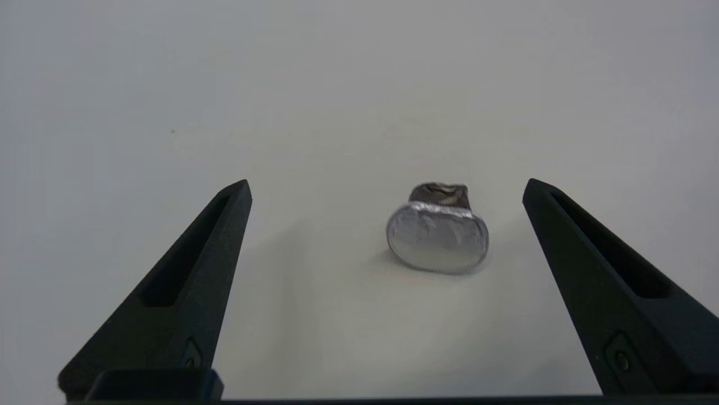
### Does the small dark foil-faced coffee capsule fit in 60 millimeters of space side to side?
Yes.

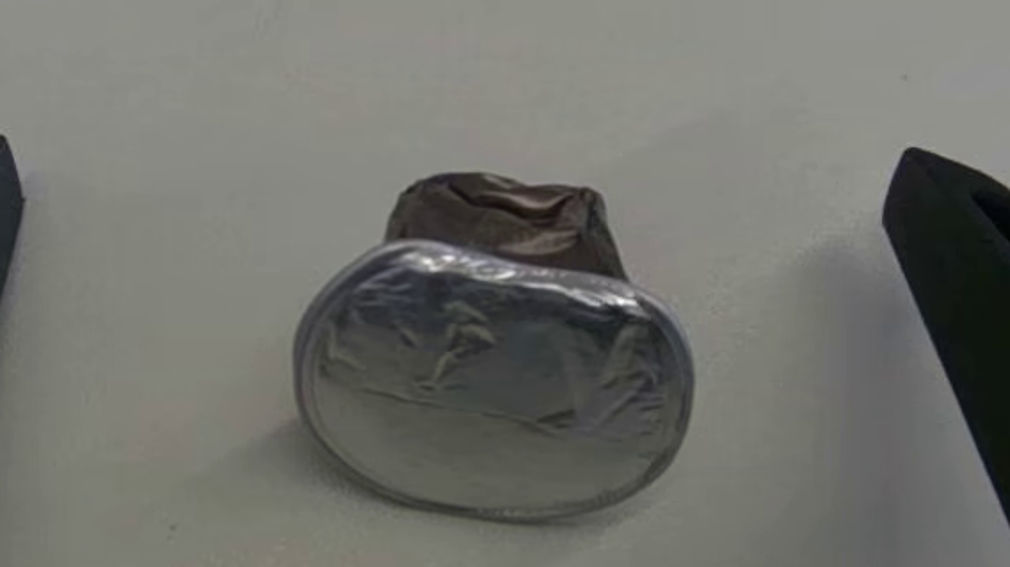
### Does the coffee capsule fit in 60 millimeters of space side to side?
Yes.

